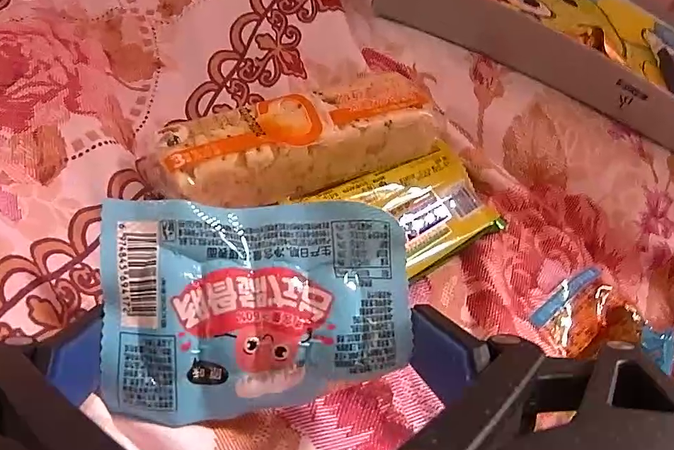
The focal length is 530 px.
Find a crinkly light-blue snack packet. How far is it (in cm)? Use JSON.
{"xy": [258, 297], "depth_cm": 14.0}
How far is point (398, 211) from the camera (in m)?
0.226
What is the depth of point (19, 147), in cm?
20.5
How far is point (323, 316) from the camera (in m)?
0.141
